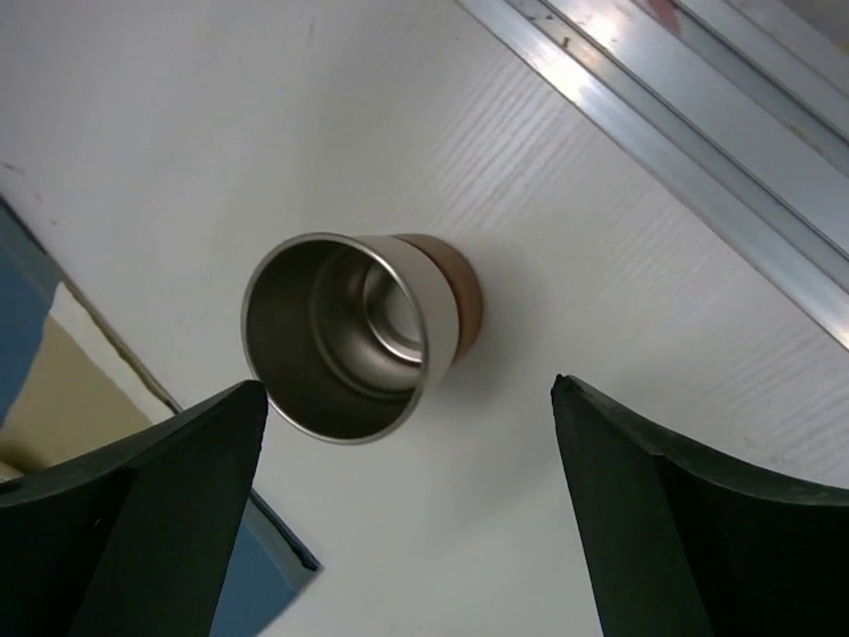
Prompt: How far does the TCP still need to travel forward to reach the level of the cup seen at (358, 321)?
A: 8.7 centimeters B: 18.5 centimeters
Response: A: 8.7 centimeters

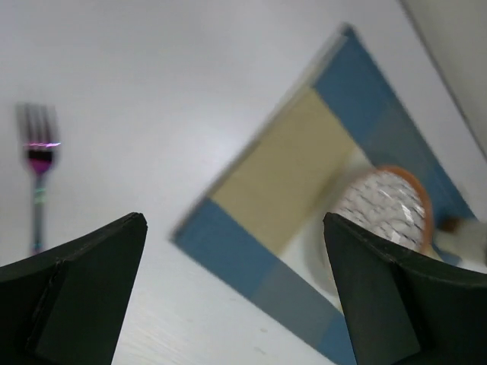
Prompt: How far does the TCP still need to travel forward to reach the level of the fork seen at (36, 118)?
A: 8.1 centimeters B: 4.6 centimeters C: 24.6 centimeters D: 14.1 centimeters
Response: D: 14.1 centimeters

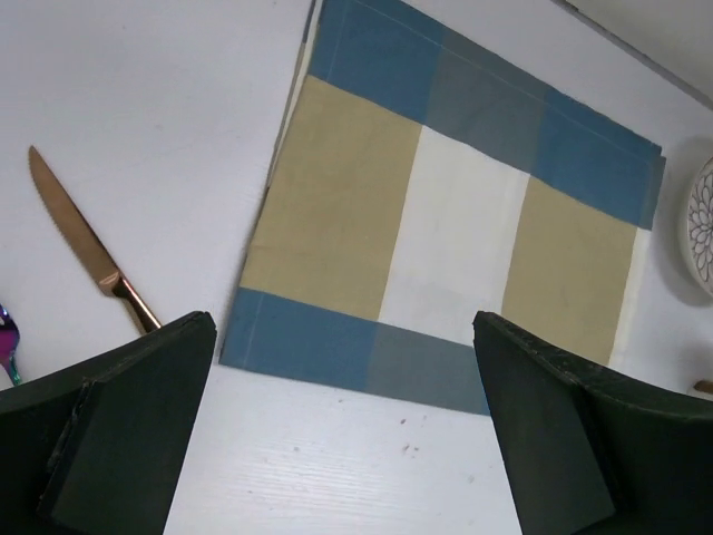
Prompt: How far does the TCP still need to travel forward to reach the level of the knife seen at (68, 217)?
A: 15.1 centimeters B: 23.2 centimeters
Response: A: 15.1 centimeters

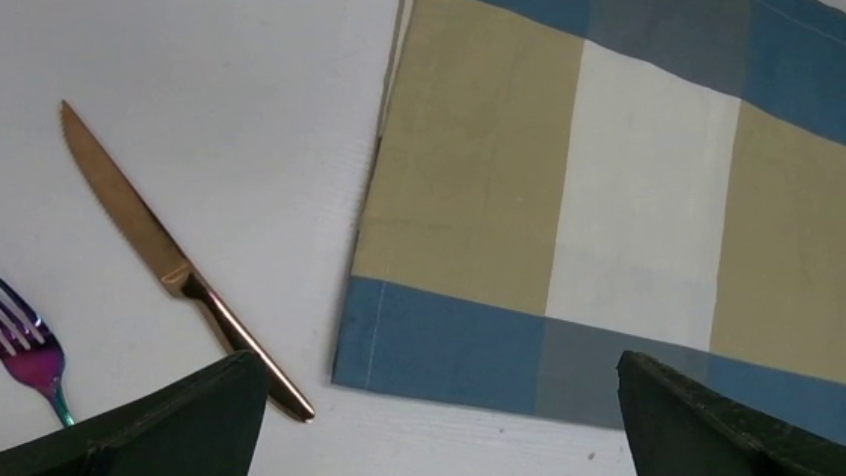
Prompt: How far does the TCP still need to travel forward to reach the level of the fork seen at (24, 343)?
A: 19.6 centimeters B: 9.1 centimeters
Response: B: 9.1 centimeters

